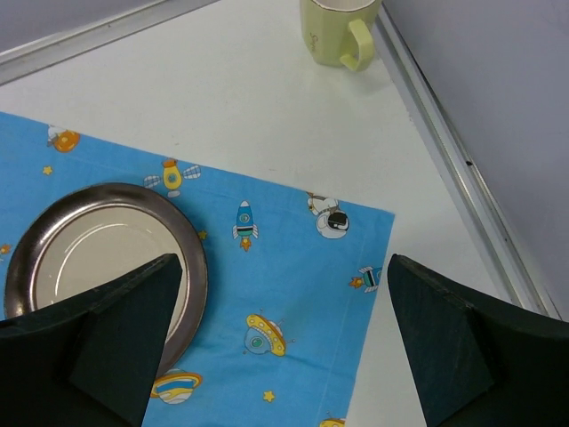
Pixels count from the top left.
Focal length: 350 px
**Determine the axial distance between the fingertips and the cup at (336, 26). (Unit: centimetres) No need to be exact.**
29 centimetres

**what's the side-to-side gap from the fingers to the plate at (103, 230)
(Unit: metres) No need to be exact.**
Left by 0.20 metres

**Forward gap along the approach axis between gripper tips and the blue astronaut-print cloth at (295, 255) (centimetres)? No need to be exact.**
14 centimetres

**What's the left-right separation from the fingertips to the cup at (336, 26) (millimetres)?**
Right by 53 millimetres

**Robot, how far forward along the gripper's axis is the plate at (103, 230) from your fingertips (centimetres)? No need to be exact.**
16 centimetres

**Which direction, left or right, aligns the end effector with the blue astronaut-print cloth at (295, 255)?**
Right

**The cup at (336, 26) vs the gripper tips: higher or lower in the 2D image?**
Higher

